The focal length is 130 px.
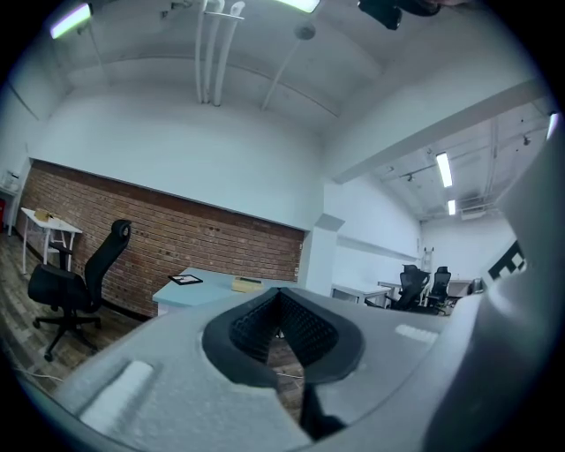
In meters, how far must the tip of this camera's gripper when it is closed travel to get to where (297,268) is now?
1.643

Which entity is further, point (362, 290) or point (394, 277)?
point (394, 277)

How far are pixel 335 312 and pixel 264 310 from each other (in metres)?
0.049

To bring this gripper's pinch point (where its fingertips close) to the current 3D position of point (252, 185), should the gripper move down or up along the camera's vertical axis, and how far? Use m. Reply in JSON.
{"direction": "up", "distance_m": 0.474}

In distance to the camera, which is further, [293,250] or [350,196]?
[350,196]

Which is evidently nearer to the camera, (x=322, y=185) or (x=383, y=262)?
(x=322, y=185)

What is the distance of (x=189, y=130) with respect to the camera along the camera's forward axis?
1.175m

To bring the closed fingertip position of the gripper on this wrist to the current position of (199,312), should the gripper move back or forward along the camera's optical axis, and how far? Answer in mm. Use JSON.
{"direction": "back", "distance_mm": 46}

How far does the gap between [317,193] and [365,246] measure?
63.01 inches

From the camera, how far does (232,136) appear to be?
4.566 feet

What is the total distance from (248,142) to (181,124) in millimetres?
856

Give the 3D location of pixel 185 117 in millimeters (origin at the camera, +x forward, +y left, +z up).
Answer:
(1161, 1142, 1294)

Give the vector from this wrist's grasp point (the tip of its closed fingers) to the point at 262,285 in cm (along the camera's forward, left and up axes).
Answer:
(79.0, 13.1, -38.7)

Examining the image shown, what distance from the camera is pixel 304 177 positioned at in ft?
5.703

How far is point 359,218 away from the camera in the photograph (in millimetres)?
2175

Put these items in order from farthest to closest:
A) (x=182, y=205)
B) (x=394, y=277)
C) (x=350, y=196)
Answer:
(x=394, y=277), (x=350, y=196), (x=182, y=205)

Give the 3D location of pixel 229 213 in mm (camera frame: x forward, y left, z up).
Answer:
(1408, 546, 119)

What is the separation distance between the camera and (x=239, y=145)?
4.637 ft

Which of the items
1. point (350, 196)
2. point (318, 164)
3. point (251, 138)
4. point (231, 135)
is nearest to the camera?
point (231, 135)

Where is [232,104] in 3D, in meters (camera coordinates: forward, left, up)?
(1.447, 0.664, 1.685)

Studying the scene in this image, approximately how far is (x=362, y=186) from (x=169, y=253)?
126.87 inches

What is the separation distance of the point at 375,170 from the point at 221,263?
11.394 ft

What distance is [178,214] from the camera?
118.2 cm

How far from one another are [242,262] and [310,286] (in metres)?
0.835

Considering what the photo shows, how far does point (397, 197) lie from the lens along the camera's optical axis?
126.23 inches

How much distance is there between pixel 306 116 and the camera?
1761mm

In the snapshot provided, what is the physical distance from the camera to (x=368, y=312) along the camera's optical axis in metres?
0.062
